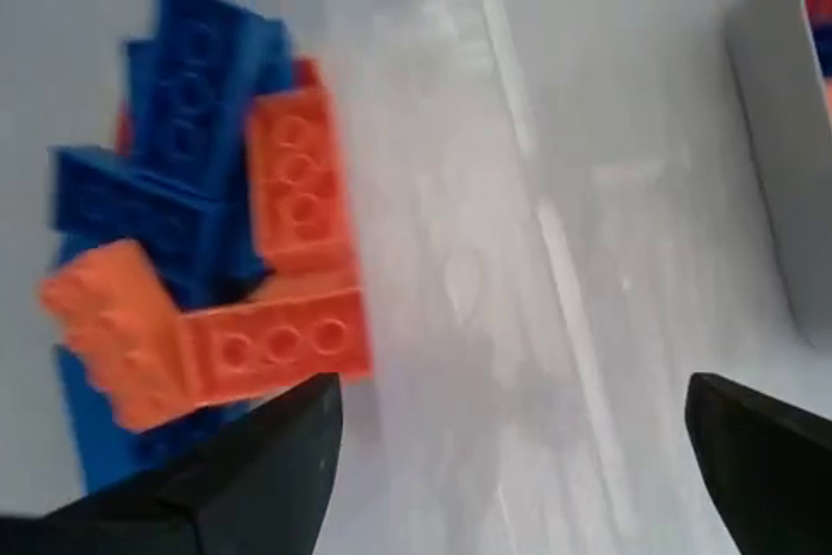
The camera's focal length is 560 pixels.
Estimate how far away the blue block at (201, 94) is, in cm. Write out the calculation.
True size ~ 3.3 cm
Edges: (152, 81), (247, 107)
Size in pixels = sqrt((247 - 152)**2 + (107 - 81)**2) = 98 px
Distance = focal length * true size / size in pixels = 560 * 3.3 / 98 = 18.9 cm
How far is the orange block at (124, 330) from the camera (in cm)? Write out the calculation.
True size ~ 6.3 cm
Edges: (81, 257), (175, 418)
Size in pixels = sqrt((175 - 81)**2 + (418 - 257)**2) = 186 px
Distance = focal length * true size / size in pixels = 560 * 6.3 / 186 = 19.0 cm
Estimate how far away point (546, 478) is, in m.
0.246
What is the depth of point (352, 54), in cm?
26.5
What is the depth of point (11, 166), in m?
0.262
